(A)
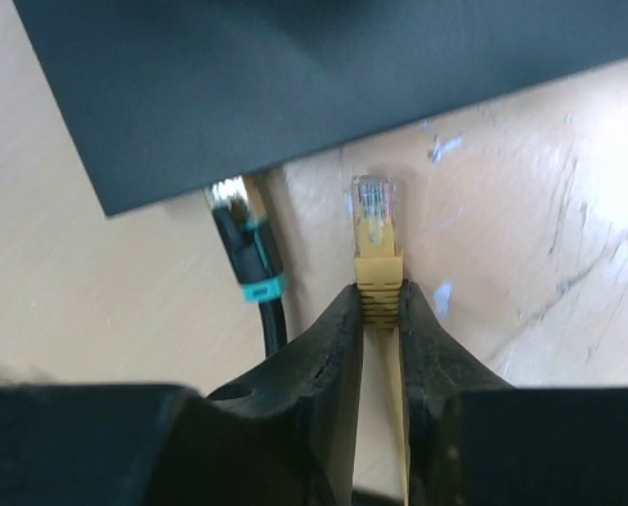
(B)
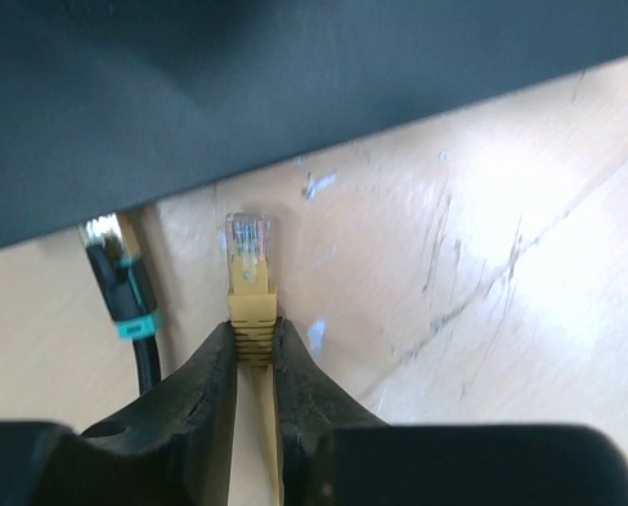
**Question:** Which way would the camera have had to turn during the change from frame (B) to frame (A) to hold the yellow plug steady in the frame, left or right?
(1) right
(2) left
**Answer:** (1)

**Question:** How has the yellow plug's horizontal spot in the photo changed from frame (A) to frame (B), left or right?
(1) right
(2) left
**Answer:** (2)

